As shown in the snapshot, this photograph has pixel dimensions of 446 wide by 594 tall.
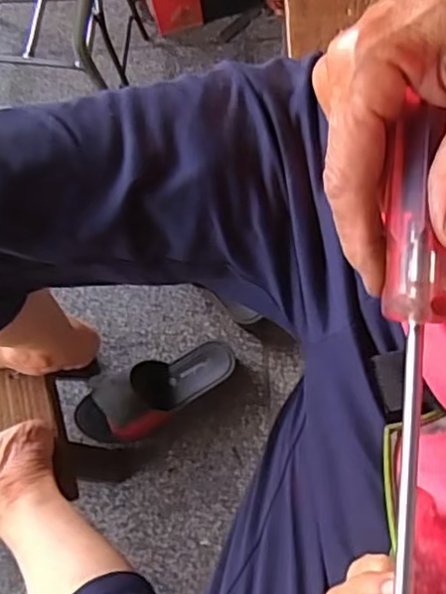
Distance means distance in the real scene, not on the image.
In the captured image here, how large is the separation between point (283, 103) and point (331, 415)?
0.642 feet

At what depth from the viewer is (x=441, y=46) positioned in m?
0.20

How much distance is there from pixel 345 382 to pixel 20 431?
40.1cm

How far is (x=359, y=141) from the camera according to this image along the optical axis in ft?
0.69

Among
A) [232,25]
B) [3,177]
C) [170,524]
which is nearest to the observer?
[3,177]

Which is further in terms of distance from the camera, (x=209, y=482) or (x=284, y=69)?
(x=209, y=482)

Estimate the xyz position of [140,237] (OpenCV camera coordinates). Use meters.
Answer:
(-0.051, -0.037, 0.391)

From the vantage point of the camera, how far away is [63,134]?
362 millimetres

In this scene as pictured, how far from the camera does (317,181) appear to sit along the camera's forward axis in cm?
38.6

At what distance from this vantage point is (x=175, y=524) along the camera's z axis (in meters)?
0.85

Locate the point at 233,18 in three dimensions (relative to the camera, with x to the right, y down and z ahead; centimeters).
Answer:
(1.8, -45.9, 101.9)

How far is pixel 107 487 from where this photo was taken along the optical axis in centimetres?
86.6

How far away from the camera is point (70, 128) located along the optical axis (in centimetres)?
36.5

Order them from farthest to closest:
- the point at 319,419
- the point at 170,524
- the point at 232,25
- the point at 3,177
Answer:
the point at 232,25
the point at 170,524
the point at 319,419
the point at 3,177

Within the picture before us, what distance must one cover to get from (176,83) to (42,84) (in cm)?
70.3

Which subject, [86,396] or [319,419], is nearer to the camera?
[319,419]

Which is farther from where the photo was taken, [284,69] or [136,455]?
[136,455]

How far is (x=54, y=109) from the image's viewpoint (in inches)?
14.56

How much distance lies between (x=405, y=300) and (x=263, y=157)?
0.18 m

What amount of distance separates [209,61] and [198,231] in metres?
0.72

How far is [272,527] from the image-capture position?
1.332ft

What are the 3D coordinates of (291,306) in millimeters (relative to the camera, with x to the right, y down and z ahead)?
(44, 6, 409)

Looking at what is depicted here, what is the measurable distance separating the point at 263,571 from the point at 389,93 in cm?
30.5
